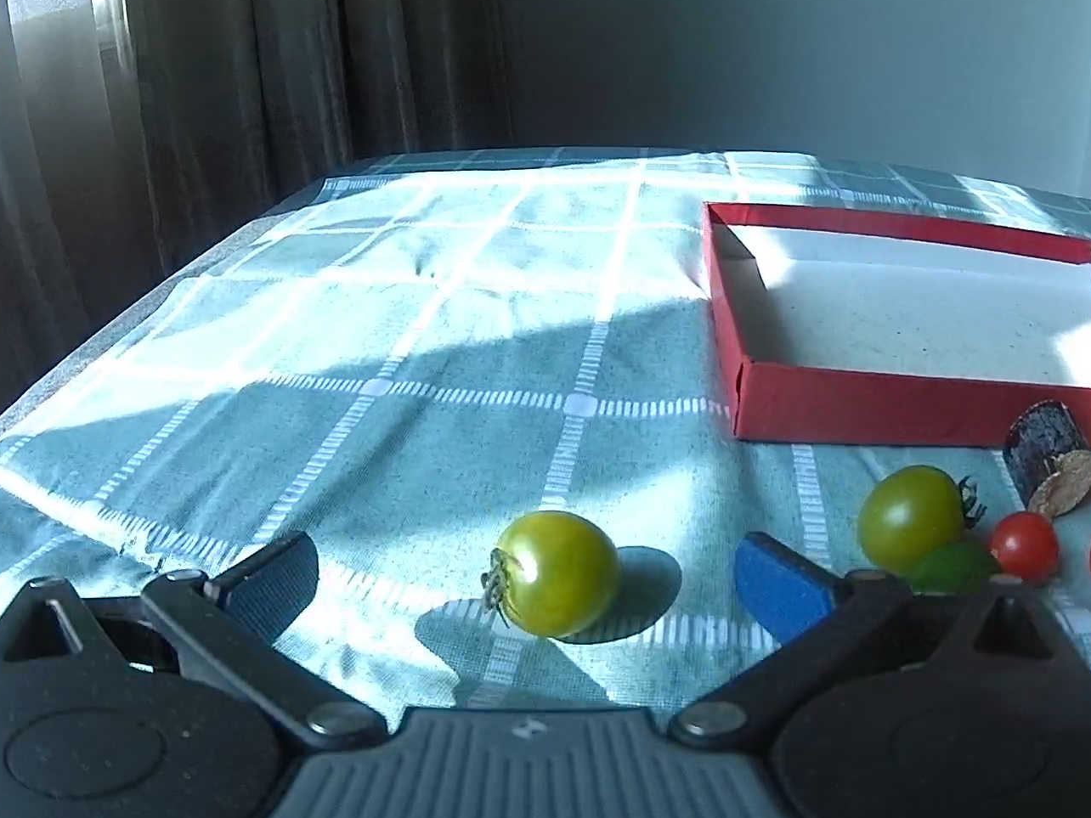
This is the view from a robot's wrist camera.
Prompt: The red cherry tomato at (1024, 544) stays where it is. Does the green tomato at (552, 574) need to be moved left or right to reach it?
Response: right

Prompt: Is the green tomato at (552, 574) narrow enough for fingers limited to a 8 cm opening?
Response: yep

